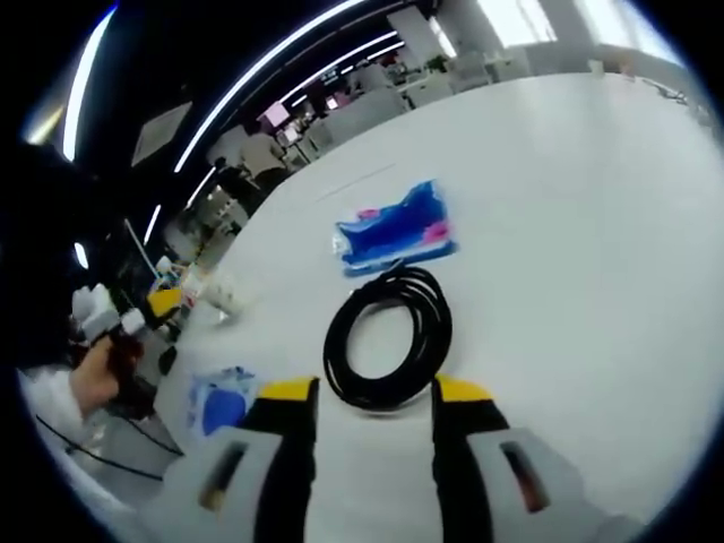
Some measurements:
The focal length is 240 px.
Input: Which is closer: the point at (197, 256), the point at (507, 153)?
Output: The point at (507, 153).
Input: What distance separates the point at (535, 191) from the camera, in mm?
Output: 196 mm from the camera.
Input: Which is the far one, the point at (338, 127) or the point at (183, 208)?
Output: That would be the point at (183, 208).
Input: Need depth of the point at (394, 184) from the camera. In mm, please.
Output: The camera is 371 mm from the point at (394, 184).
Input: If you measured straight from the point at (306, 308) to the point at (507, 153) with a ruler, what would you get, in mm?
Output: That's roughly 346 mm.
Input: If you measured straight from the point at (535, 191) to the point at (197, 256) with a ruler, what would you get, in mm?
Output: They're about 6049 mm apart.
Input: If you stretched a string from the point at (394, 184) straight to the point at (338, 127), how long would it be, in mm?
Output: 1144 mm or so.
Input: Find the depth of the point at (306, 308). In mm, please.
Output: Somewhere near 274 mm.
